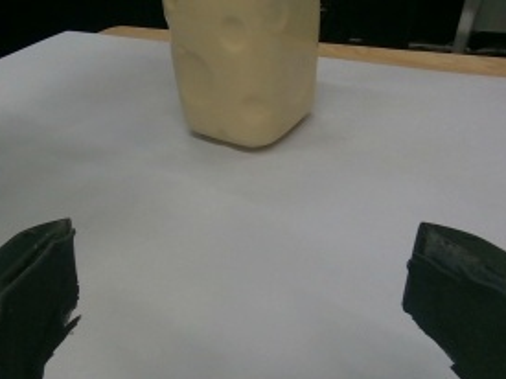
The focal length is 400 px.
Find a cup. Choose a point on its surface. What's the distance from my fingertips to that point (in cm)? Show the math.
Where the fingertips would meet: pixel (231, 251), depth: about 11.2 cm
Cup: pixel (247, 68), depth: about 24.0 cm
Ahead = object depth - fingertip depth = 24.0 - 11.2 = 12.8 cm
Right of the fingertips: about 2.0 cm
Down from the fingertips: about -10.0 cm
Distance = sqrt(ahead^2 + right^2 + down^2) = sqrt(12.8^2 + 2.0^2 + (-10.0)^2) = 16.4 cm
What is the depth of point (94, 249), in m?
0.232
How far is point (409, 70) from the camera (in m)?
0.348
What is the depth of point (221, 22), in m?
0.230
